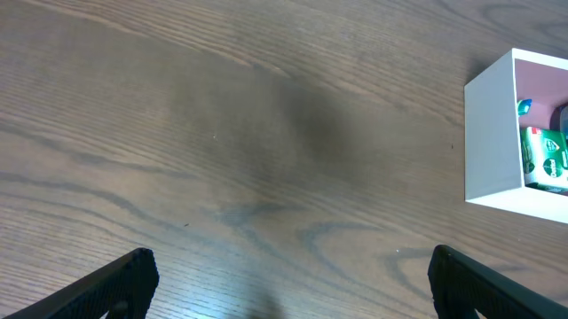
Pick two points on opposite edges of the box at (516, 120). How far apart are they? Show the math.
Physical span ≈ 21.4 cm
Endpoints: (516, 49), (516, 212)
Apparent span = 212 - 49 = 163 px
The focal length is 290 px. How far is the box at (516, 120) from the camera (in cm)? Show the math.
Depth = focal length × physical span / apparent span = 290 × 21.4 / 163 = 38.1 cm
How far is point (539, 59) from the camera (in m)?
0.376
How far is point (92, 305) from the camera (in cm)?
6.6
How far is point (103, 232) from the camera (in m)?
0.333
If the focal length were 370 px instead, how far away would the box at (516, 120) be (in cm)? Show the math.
Depth = focal length × physical span / apparent span = 370 × 21.4 / 163 = 48.6 cm
